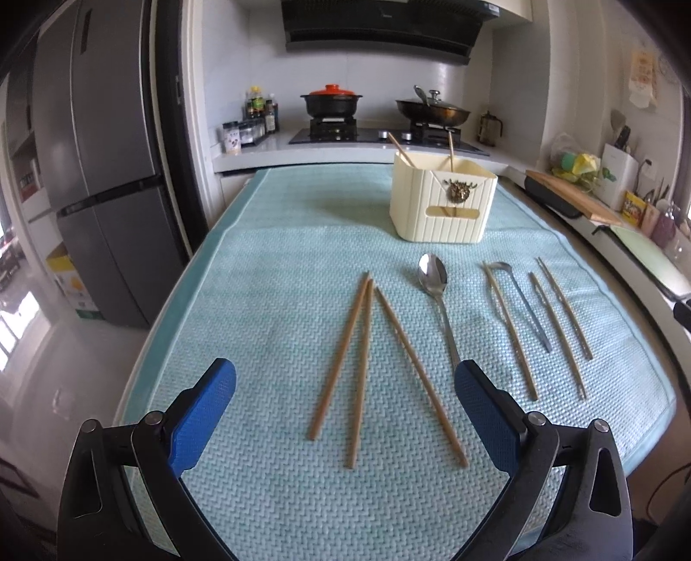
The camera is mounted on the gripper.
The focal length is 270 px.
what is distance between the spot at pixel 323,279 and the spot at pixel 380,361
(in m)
~0.145 metres

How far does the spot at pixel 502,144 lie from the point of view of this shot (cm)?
~104.3 centimetres

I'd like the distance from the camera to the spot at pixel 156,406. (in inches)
~7.9 inches

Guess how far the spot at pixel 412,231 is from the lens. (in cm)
~41.7 centimetres

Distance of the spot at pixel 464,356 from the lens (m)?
~0.260 metres

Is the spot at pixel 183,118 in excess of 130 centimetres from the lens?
no

